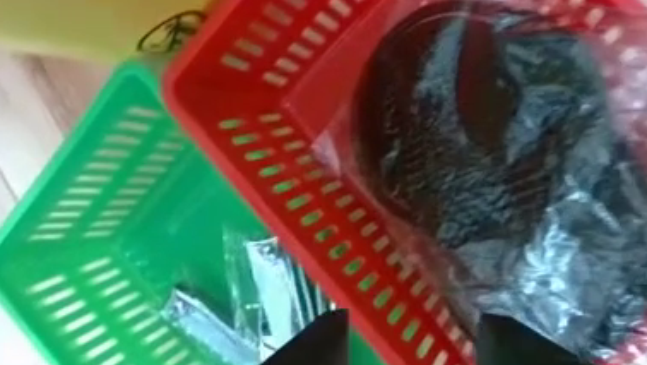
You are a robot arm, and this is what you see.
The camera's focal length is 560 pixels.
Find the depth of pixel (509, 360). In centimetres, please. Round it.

About 8 cm.

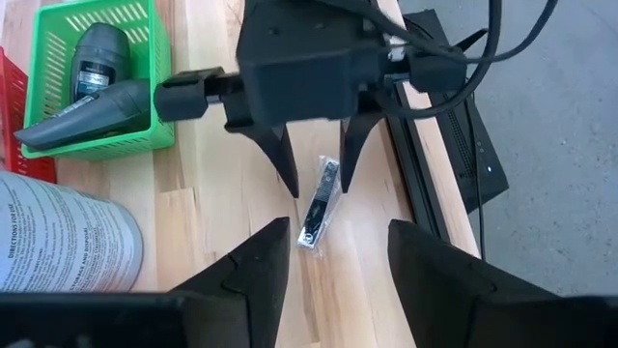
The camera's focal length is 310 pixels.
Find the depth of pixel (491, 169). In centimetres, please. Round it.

About 66 cm.

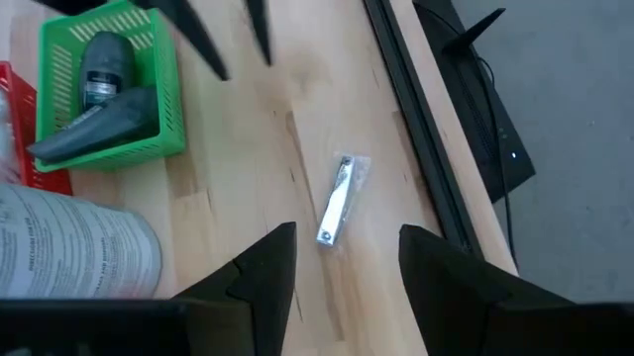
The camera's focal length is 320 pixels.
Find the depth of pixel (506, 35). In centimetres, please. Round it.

About 124 cm.

